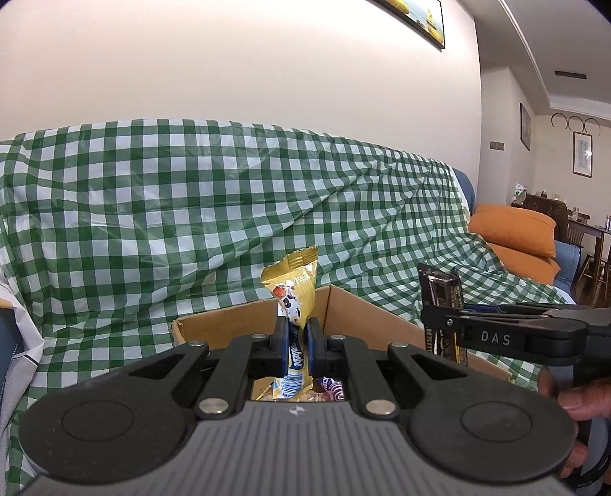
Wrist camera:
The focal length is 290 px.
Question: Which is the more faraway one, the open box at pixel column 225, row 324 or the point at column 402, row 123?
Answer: the point at column 402, row 123

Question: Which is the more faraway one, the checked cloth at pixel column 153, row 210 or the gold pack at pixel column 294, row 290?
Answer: the checked cloth

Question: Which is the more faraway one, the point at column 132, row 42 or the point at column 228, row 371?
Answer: the point at column 132, row 42

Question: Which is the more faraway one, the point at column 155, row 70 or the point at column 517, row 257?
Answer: the point at column 517, row 257

